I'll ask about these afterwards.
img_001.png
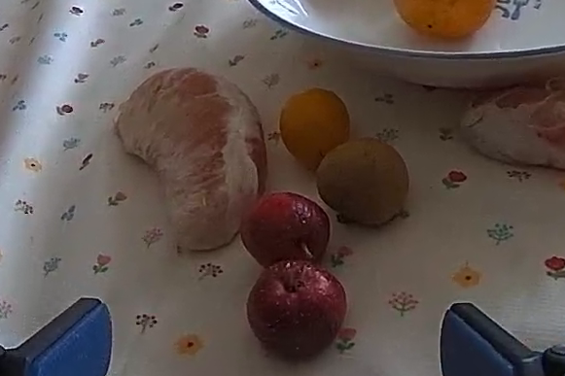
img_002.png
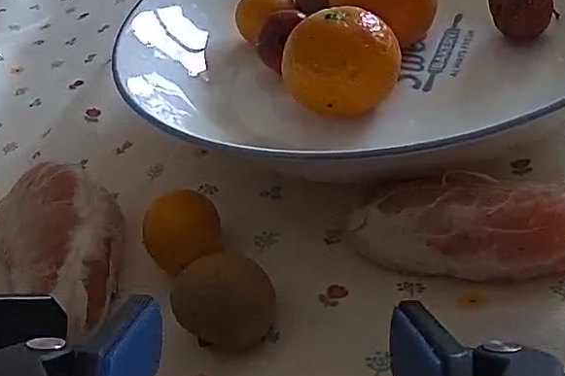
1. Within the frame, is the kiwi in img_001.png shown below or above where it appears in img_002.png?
Above.
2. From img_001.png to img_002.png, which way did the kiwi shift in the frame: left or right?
Left.
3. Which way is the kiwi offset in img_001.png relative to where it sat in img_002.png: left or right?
Right.
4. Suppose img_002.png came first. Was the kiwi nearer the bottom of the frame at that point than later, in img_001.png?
Yes.
